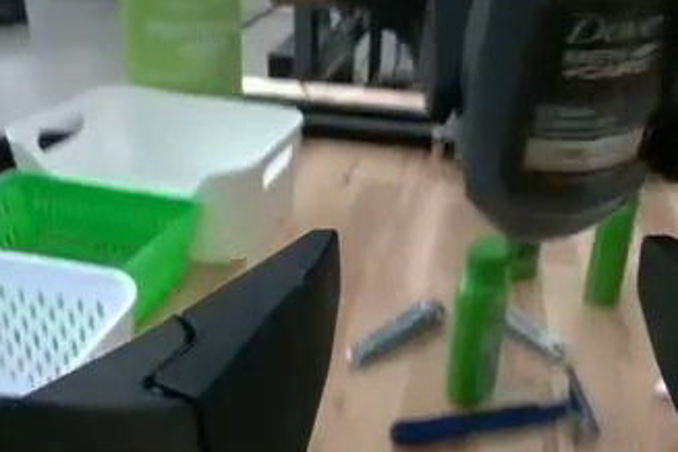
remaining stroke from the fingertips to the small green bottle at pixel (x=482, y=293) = 216 mm
